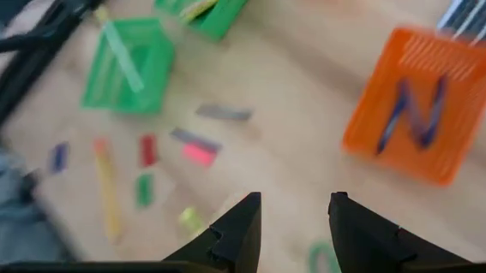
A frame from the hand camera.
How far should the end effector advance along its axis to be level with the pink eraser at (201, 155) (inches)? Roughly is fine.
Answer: 11in
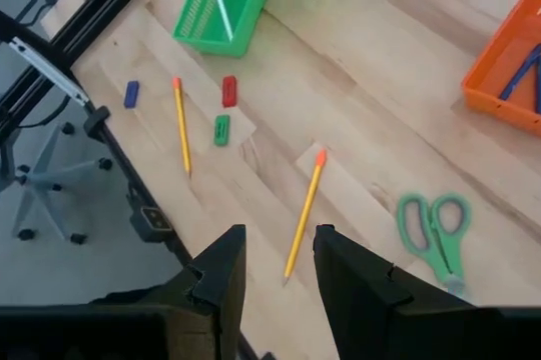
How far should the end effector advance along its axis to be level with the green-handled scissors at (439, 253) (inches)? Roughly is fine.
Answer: 8in
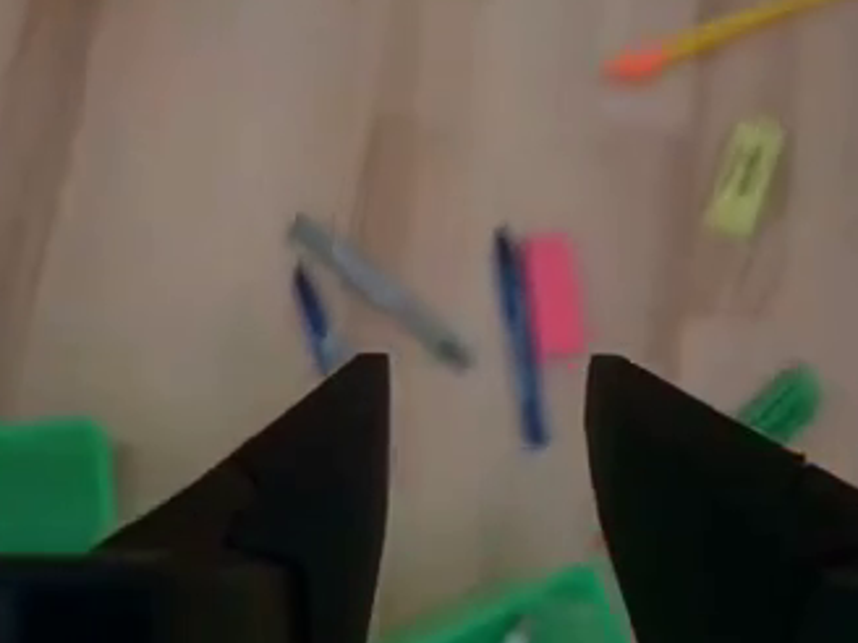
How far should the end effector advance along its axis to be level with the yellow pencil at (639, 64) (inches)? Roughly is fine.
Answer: 11in
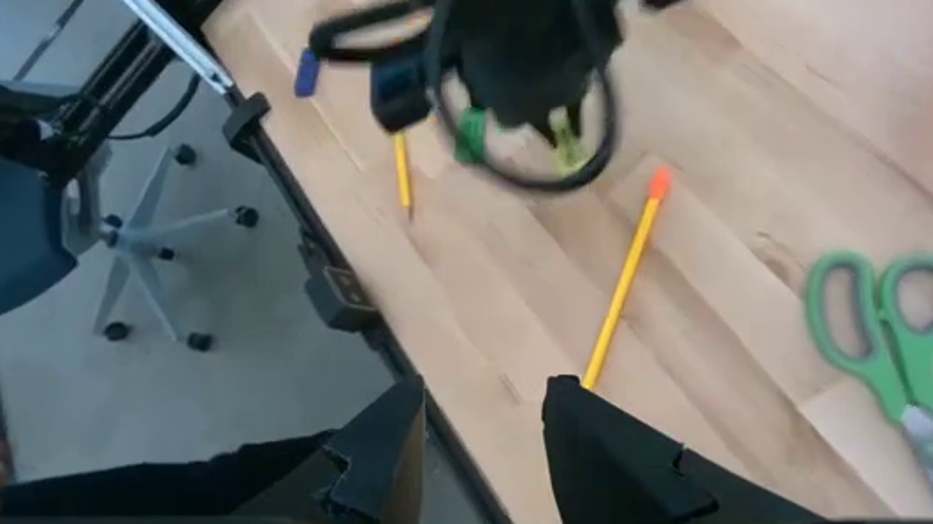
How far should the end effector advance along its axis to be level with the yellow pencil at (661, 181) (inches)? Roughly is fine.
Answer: 12in
